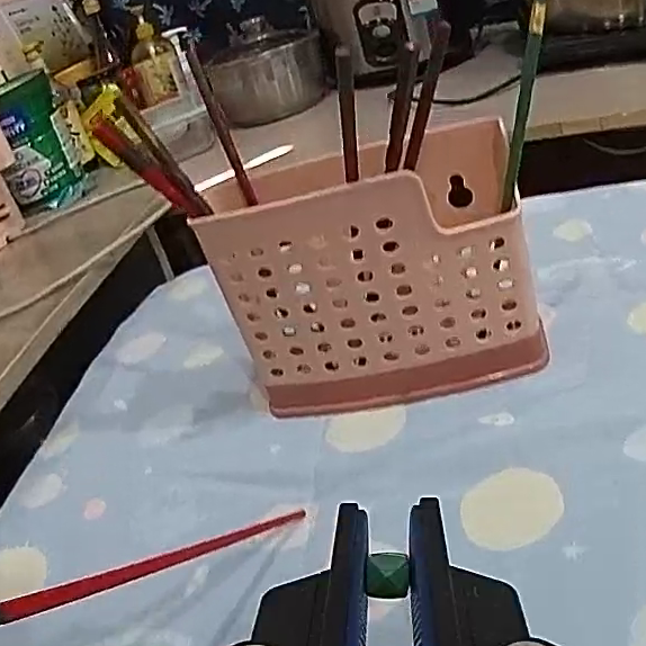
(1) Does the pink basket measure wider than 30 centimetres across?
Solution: No.
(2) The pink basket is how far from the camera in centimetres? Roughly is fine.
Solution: It's 40 centimetres away.
